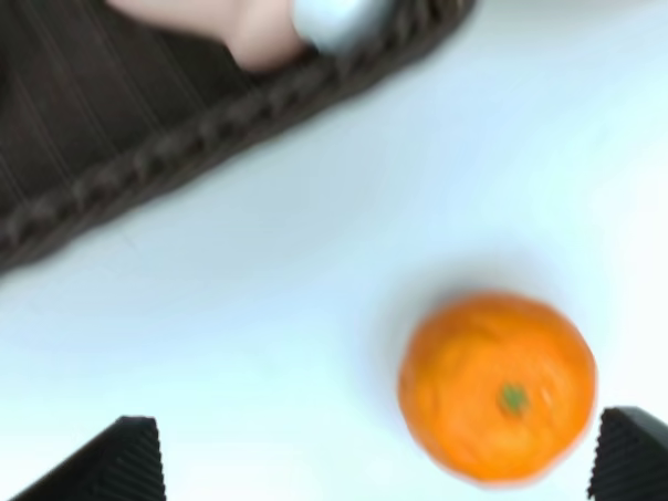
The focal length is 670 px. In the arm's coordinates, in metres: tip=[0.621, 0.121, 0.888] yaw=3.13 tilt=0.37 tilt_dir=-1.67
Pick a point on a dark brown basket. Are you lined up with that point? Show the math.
Dark brown basket: pixel (118, 110)
Where the gripper would land: (355, 329)
Error right in the image ≈ -0.094 m
Error up in the image ≈ 0.091 m
Image right, in the arm's axes = (cos(yaw), sin(yaw)) = (cos(3.13), sin(3.13)) = (-1.000, 0.012)
Image up, in the arm's axes = (-sin(yaw), cos(yaw)) = (-0.012, -1.000)
Move = error right × image right + error up × image up = -0.094 × (-1.000, 0.012) + 0.091 × (-0.012, -1.000) = (0.093, -0.092) m
Goal = tip + move = (0.621, 0.121) + (0.093, -0.092) = (0.714, 0.029) m
Length of the move = √(0.093² + (-0.092)²) = 0.131 m
Lined up (within 0.02 m)? 0.131 ≥ 0.02, so no
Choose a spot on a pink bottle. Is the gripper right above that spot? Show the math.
Pink bottle: pixel (267, 33)
Where the gripper would land: (355, 329)
Error right in the image ≈ -0.027 m
Error up in the image ≈ 0.099 m
Image right, in the arm's axes = (cos(yaw), sin(yaw)) = (cos(3.13), sin(3.13)) = (-1.000, 0.012)
Image up, in the arm's axes = (-sin(yaw), cos(yaw)) = (-0.012, -1.000)
Move = error right × image right + error up × image up = -0.027 × (-1.000, 0.012) + 0.099 × (-0.012, -1.000) = (0.026, -0.099) m
Goal = tip + move = (0.621, 0.121) + (0.026, -0.099) = (0.647, 0.022) m
Length of the move = √(0.026² + (-0.099)²) = 0.102 m
Lined up (within 0.02 m)? 0.102 ≥ 0.02, so no
